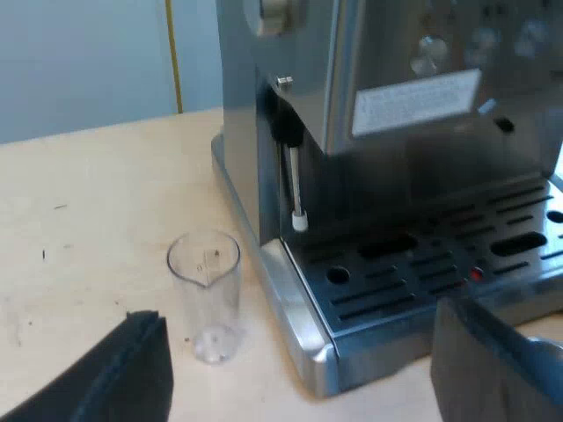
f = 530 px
### Not the pixel distance, the real one: how far is the surface at (x=440, y=242) from the steel espresso machine at (x=396, y=132) in mm?
Just about 216 mm.

### Please estimate how far the surface at (x=299, y=212) lies from the surface at (x=520, y=400). (in mm)
The distance is about 361 mm.

### How far apart, point to point, are the surface at (x=376, y=81) and the surface at (x=466, y=40) in mm?
Roughly 47 mm.

### Find the depth of the steel espresso machine at (x=396, y=132). (in mm)
Somewhere near 283 mm.

### What's the depth to the surface at (x=376, y=81) in mm?
The camera is 257 mm from the surface at (x=376, y=81).

### The surface at (x=520, y=400) — depth in mm?
Maybe 79 mm.

### the depth at the surface at (x=466, y=40) in mm?
258 mm or so.

